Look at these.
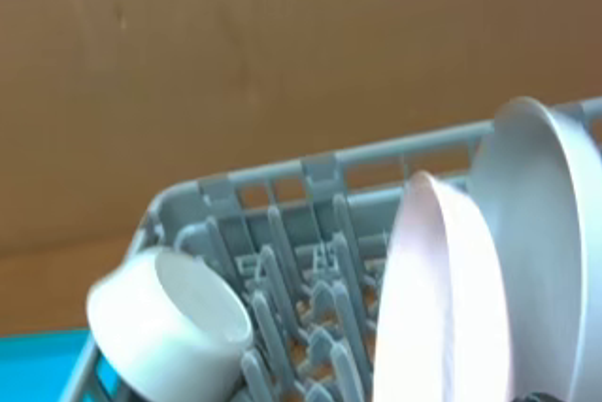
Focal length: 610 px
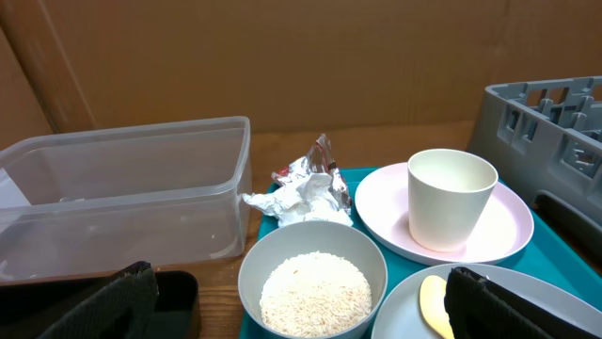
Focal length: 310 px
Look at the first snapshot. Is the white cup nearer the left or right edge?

left

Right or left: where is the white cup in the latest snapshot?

right

